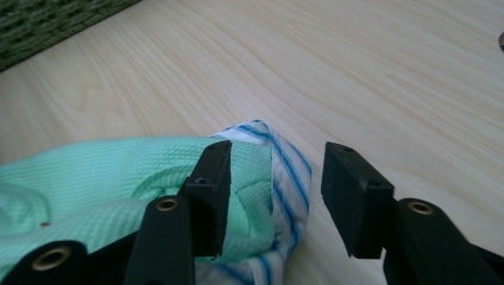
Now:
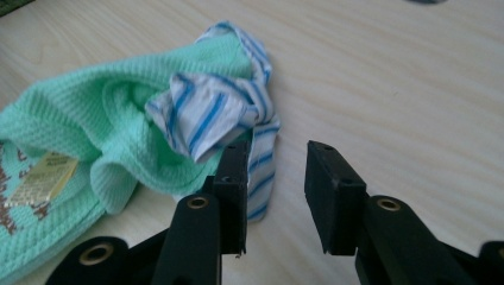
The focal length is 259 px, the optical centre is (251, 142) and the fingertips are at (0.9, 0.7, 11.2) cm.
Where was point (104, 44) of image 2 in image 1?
[150, 91]
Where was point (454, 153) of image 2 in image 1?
out of view
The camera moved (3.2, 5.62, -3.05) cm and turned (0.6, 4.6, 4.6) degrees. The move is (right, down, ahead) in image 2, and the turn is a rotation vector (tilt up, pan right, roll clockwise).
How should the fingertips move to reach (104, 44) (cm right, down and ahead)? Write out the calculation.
Same point in image 1: (150, 91)
Lens distortion: small
With the camera's turn undone = (150, 91) rotated by (-0.6, -4.6, -4.6) degrees = (122, 101)
Disparity in y = 101 - 44 = 57 px
Pixels from centre = 101 - 142 = -41 px
Depth = (focal length * move down - pixels from centre * move ahead) / disparity = (259 * 5.62 - (-41) * (-3.05)) / 57 = (1455.58 - 125.05) / 57 = 1330.53 / 57 = 23.3 cm
Right of the camera: about -13.4 cm
Down from the camera: about -8.9 cm
From the fingertips = (right, down, depth) - fingertips = (-13.4, -8.9, 23.3) - (0.9, 0.7, 11.2) = (-14.3, -9.6, 12.1) cm
Between the fingers? no
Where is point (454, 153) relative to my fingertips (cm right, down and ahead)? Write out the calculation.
Same point in image 1: out of view, so can't triangulate
Depth by eye: about 15.5 cm
Right of the camera: about 12.3 cm
Down from the camera: about 0.7 cm
From the fingertips = (right, down, depth) - fingertips = (12.3, 0.7, 15.5) - (0.9, 0.7, 11.2) = (11.4, 0.0, 4.3) cm
Between the fingers? no
